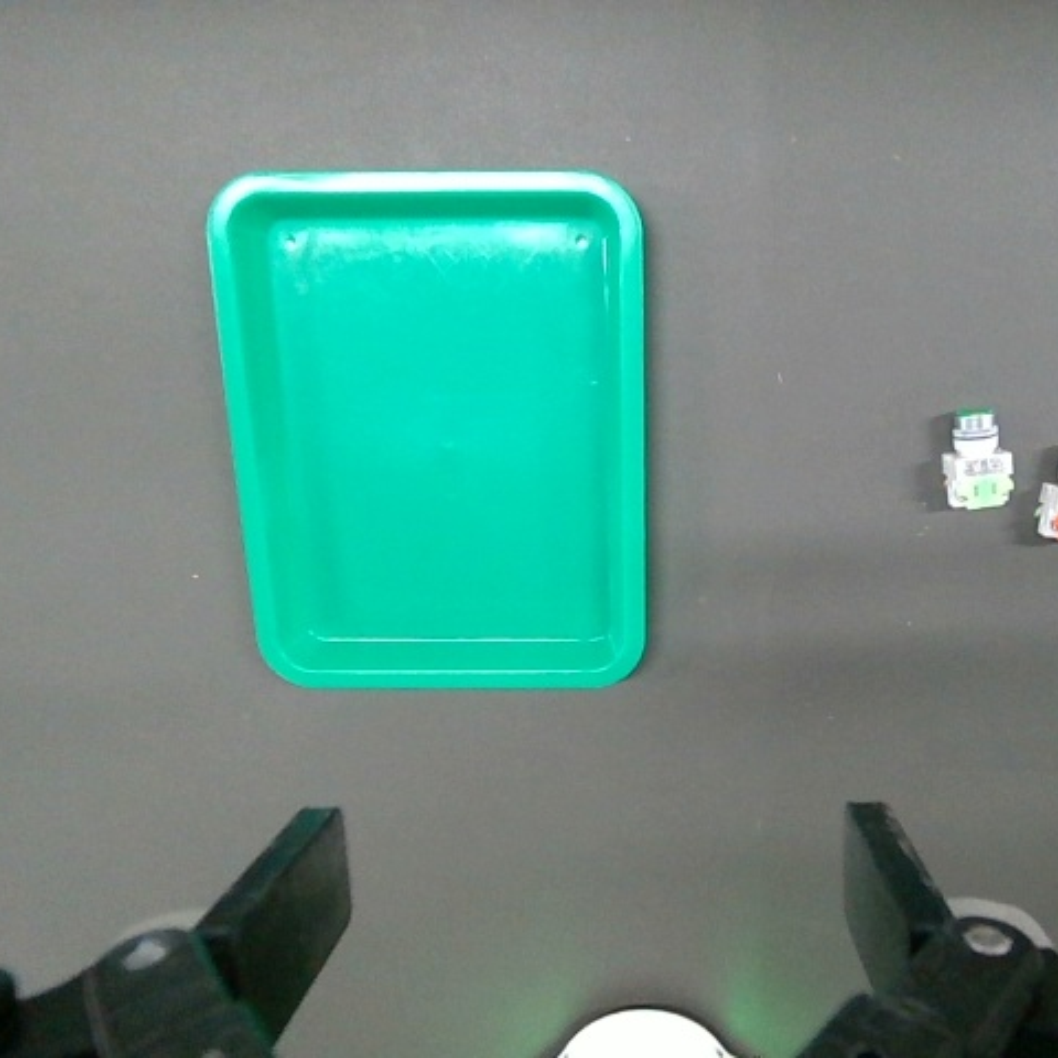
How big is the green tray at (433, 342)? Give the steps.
True span ≈ 33.0 cm
Edge pixels: (424, 172), (431, 686)
Span in the image = √((431 − 424)² + (686 − 172)²) = 514 px
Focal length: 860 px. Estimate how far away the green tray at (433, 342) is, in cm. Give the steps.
Distance = focal length × true span / span in the image = 860 × 33.0 / 514 = 55.2 cm
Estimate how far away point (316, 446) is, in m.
0.573
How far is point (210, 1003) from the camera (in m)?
0.094
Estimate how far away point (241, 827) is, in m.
0.648
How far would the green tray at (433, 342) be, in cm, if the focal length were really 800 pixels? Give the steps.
Distance = focal length × true span / span in the image = 800 × 33.0 / 514 = 51.4 cm
